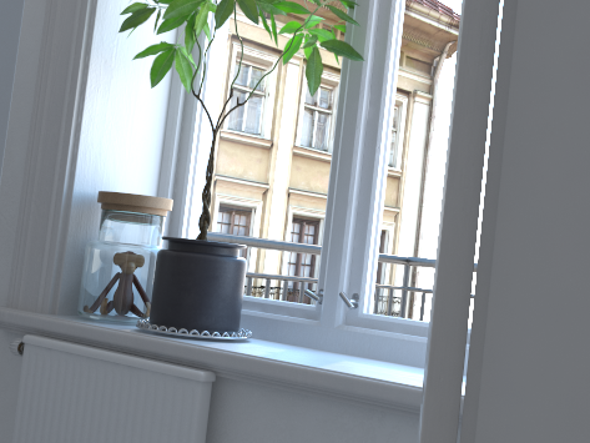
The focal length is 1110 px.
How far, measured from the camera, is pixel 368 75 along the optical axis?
2749mm

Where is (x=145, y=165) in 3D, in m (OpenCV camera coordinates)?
(-0.42, -0.16, 3.16)

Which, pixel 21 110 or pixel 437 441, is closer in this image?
pixel 437 441

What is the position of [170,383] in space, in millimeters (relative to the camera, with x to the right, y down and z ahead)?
(-280, 364, 2525)

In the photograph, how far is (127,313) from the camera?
286 cm

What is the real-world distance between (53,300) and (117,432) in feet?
1.65

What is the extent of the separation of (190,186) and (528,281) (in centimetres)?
214

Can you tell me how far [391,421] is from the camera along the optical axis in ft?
7.24

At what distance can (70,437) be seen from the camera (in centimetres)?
274

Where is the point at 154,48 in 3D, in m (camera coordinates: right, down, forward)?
(-0.38, -0.47, 3.01)

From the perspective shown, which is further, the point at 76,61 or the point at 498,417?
the point at 76,61

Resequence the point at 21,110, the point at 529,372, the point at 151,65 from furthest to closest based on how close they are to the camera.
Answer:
the point at 21,110
the point at 151,65
the point at 529,372

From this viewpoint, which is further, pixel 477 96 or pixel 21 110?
pixel 21 110

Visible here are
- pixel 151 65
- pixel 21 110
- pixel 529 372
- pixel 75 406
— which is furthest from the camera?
pixel 21 110

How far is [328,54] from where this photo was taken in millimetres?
2748

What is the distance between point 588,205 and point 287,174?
1.90 metres

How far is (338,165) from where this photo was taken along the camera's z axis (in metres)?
2.77

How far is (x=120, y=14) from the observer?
284 centimetres

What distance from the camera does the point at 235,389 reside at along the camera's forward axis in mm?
2495

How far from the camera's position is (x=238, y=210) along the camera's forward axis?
120 inches

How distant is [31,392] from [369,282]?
2.97 ft

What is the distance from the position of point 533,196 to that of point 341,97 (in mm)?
1727

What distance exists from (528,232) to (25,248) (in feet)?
7.07
